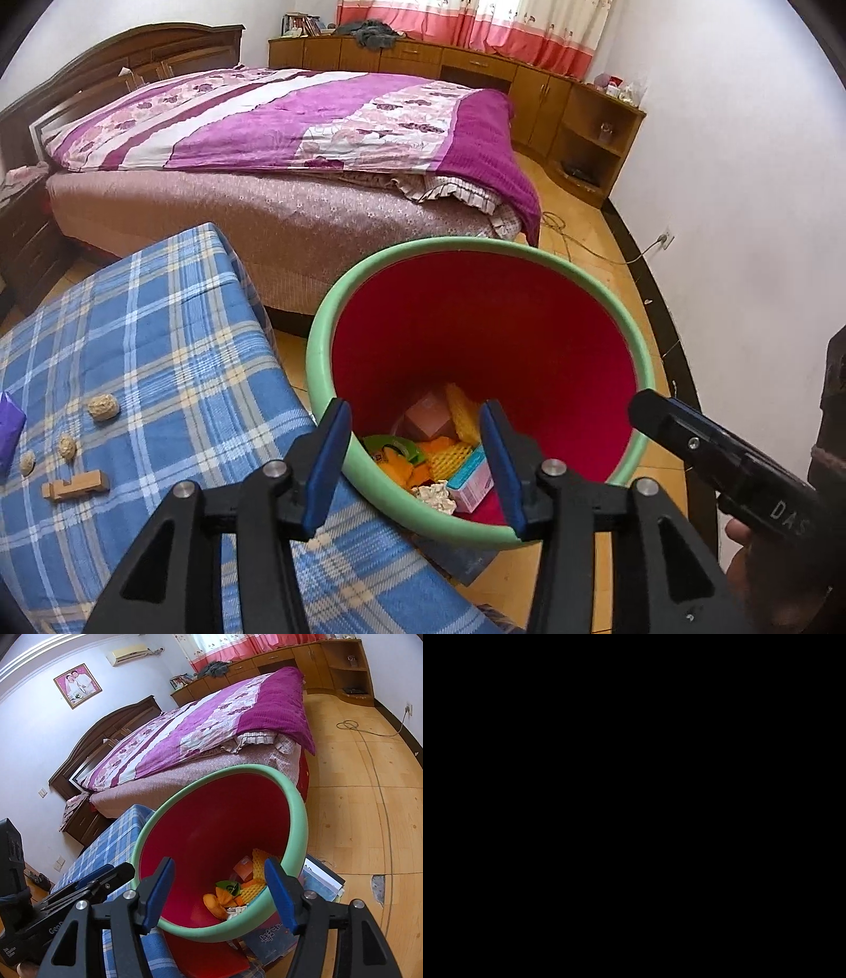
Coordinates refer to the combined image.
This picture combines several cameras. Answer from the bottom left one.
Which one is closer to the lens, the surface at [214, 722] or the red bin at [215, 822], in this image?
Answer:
The red bin at [215, 822].
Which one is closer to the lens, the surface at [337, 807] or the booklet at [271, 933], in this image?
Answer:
The booklet at [271, 933].
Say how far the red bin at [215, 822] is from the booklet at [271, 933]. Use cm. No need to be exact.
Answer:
26 centimetres.
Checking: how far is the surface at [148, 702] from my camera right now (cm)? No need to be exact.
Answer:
245 centimetres.
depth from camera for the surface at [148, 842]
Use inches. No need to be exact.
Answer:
11 inches.
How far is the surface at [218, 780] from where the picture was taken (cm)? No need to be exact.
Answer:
29 centimetres.
